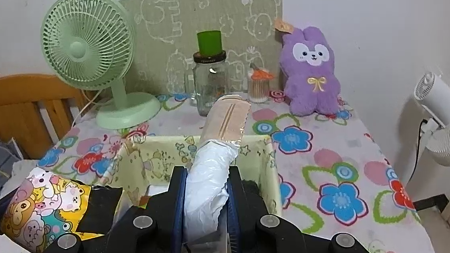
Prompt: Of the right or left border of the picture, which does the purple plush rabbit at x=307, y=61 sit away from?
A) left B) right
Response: A

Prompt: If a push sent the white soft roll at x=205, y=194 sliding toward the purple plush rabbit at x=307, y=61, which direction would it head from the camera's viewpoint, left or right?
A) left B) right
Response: B

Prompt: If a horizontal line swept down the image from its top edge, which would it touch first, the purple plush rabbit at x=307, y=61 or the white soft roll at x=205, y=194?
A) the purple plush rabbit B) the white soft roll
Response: A

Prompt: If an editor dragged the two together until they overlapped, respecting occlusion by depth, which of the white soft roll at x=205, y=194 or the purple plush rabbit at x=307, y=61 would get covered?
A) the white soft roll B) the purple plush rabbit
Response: B

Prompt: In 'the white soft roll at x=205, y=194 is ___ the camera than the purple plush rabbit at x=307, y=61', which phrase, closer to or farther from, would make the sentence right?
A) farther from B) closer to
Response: B

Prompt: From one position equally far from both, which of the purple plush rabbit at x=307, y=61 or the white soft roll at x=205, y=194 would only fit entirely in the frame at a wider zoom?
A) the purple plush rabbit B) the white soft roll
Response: A

